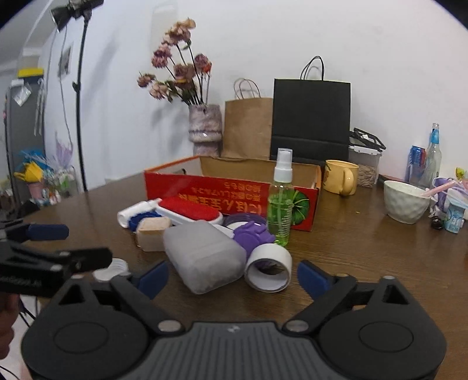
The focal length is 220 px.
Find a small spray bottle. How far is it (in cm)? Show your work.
Position in the image: (281, 190)
Endpoints: (268, 196), (292, 198)
Apparent size = sqrt((292 - 268)^2 + (198 - 196)^2) = 24 px
True size ≈ 3.1 cm
Depth = focal length * true size / apparent size = 220 * 3.1 / 24 = 28.4 cm
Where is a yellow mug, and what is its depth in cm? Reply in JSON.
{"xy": [340, 178], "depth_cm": 50.1}
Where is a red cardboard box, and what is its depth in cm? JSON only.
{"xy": [233, 186], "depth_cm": 35.2}
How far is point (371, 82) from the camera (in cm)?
55.0
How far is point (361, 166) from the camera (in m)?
0.590
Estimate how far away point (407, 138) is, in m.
0.559
